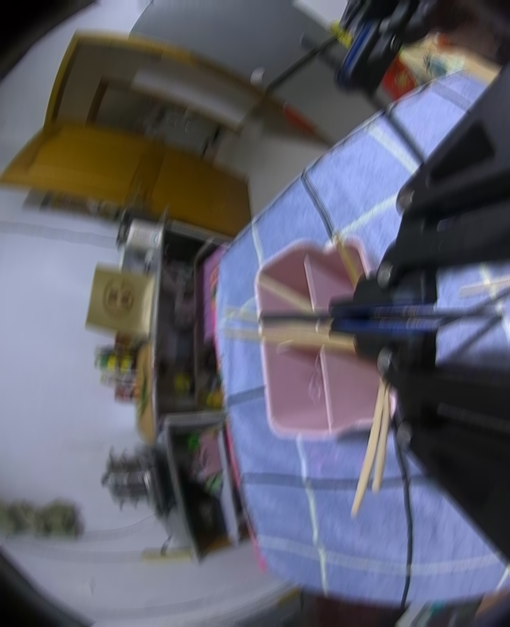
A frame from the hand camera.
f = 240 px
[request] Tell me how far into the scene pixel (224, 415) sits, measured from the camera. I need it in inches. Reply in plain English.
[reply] About 43.3 inches.
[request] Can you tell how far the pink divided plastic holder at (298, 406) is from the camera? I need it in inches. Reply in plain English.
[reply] About 8.1 inches.
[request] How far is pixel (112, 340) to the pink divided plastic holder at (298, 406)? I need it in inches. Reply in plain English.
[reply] Looks like 55.5 inches.
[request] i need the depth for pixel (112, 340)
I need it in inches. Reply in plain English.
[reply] About 47.4 inches.
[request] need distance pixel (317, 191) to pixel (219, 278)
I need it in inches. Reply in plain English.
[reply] The distance is about 11.9 inches.
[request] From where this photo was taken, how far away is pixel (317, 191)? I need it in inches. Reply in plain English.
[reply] About 14.2 inches.
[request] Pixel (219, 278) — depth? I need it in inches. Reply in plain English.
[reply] Roughly 21.7 inches.
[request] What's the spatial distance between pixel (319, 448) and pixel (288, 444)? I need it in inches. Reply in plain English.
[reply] Just about 2.4 inches.
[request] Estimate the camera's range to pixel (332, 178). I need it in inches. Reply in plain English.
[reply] Somewhere near 13.3 inches.
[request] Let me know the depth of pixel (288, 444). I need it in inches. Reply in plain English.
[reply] It's about 13.5 inches away.
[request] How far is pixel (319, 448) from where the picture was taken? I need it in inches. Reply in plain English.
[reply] About 11.8 inches.
